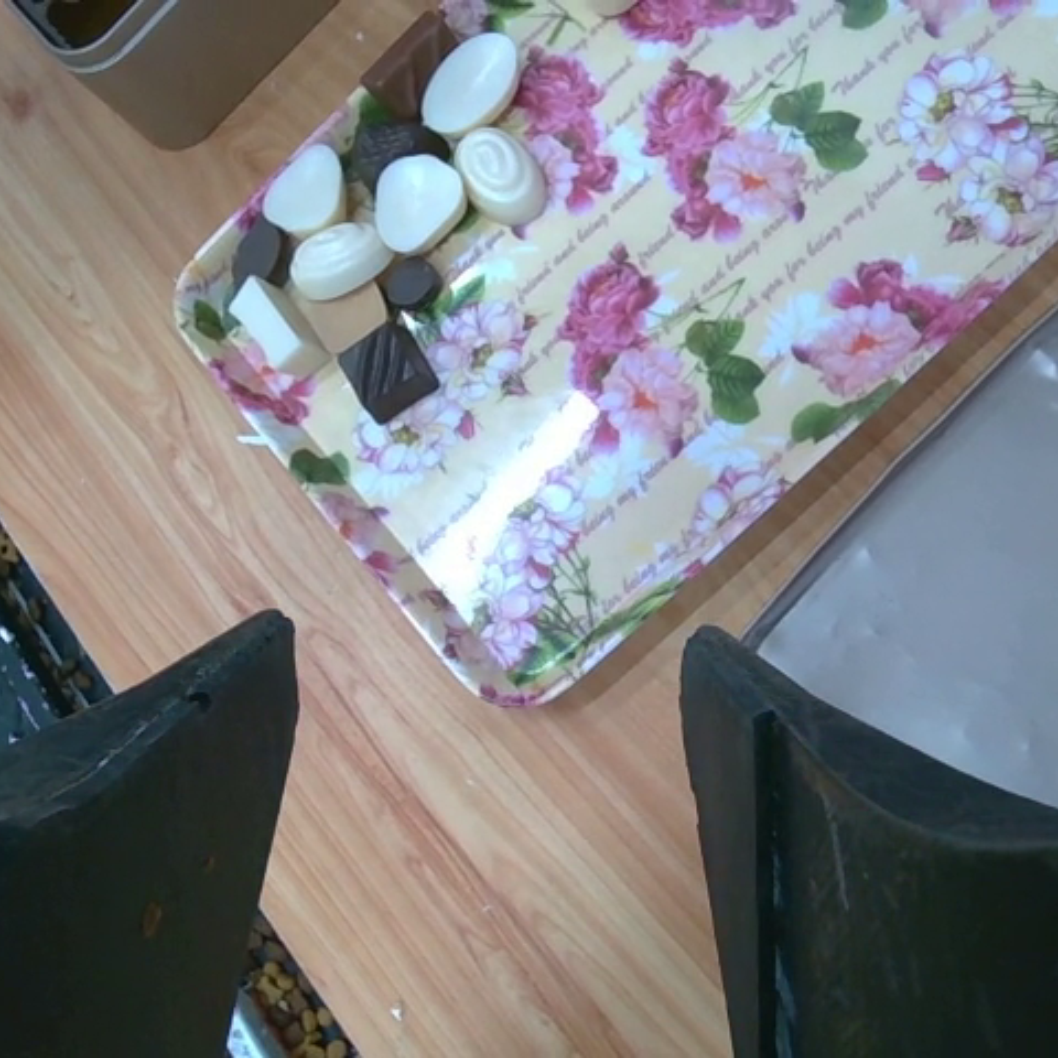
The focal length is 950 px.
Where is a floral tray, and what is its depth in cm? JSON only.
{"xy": [823, 159], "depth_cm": 30.7}
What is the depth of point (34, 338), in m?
0.389
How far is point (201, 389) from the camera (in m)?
0.362
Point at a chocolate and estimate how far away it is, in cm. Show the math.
Location: (386, 364)
Edges: (366, 338), (411, 406)
Size in pixels = √((411 − 366)² + (406 − 338)²) = 82 px
Real size ≈ 2.8 cm
Depth = focal length × real size ÷ size in pixels = 950 × 2.8 ÷ 82 = 32.4 cm
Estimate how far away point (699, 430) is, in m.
0.304
